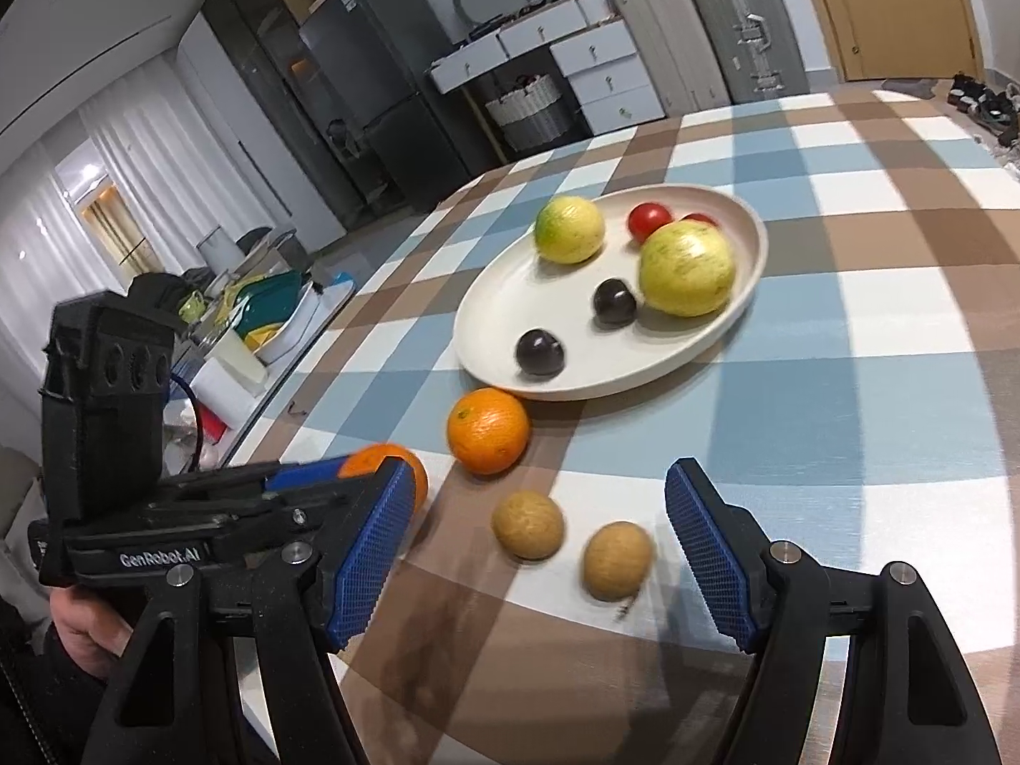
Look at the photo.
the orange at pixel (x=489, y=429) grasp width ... 0.04 metres
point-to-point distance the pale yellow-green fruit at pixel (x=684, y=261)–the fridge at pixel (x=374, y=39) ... 2.32 metres
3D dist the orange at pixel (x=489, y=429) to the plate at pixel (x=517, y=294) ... 0.15 metres
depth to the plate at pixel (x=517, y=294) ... 0.32 metres
